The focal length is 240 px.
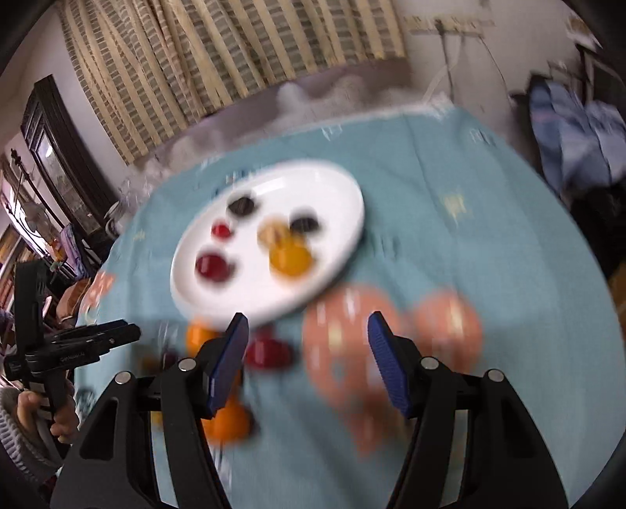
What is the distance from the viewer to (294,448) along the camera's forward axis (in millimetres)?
139

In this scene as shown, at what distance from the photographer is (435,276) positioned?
0.608 feet

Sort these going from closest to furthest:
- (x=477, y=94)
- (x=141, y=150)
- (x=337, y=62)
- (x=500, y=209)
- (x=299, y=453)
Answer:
1. (x=299, y=453)
2. (x=500, y=209)
3. (x=337, y=62)
4. (x=477, y=94)
5. (x=141, y=150)

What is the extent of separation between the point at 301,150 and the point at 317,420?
1.423 feet

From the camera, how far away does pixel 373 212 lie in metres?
0.262

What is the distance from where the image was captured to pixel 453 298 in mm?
167

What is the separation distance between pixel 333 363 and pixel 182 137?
1238 millimetres

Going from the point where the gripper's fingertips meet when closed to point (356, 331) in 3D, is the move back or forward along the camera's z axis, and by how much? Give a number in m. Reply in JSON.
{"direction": "forward", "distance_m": 0.058}

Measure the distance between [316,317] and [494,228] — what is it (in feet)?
0.645

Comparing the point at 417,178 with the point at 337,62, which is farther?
the point at 337,62

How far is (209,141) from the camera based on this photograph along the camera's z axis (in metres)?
1.005

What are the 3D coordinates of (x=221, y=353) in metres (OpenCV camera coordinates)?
(-0.034, 0.037, 0.082)

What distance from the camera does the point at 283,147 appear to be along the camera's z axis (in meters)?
0.465

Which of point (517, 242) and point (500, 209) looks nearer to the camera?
point (517, 242)

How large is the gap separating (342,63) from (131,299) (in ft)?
2.817

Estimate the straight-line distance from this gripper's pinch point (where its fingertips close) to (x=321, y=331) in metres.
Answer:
0.076

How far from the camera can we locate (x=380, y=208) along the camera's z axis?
261 mm

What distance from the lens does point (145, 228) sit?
475 millimetres

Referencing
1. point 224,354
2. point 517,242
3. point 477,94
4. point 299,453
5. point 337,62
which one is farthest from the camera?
point 477,94

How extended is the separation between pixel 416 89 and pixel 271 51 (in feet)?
1.954

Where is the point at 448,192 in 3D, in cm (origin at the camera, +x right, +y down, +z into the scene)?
(16.1, -7.4, 23.8)

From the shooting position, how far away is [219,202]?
0.358 meters

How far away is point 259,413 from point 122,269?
0.436m

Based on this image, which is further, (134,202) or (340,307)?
(134,202)

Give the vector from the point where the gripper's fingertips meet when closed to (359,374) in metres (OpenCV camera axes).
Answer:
(0.036, 0.053, 0.034)

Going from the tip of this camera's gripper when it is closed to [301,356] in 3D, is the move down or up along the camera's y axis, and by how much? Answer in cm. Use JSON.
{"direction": "down", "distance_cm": 4.7}

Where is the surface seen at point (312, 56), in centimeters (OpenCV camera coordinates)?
(0.9, -70.0, 63.1)
